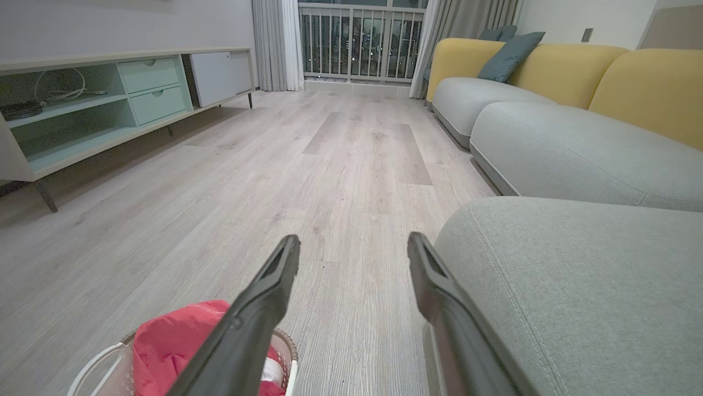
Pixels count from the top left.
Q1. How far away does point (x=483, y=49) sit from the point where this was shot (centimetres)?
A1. around 265.5 centimetres

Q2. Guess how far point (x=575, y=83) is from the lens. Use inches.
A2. around 64.3 inches

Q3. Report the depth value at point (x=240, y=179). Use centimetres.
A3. around 133.9 centimetres

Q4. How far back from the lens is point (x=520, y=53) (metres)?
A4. around 2.266 metres

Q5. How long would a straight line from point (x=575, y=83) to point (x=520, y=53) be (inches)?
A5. around 32.2 inches

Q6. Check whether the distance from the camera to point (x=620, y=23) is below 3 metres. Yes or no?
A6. yes

